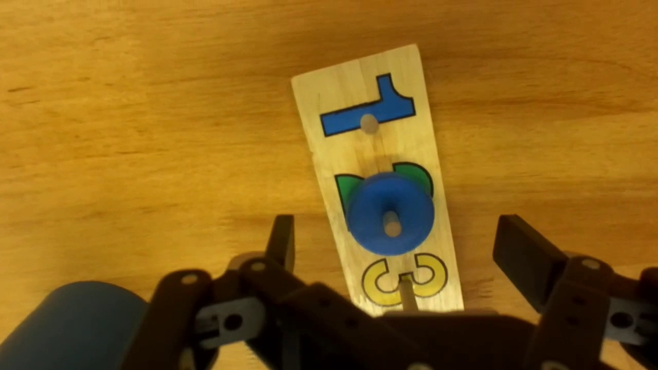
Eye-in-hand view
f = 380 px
the blue disc grasp width: 1.5 inches
the pale numbered peg board len: 4.3 inches
camera range to the blue disc: 6.6 inches
the pale numbered peg board width across: 2.2 inches
range to the pale numbered peg board: 6.5 inches
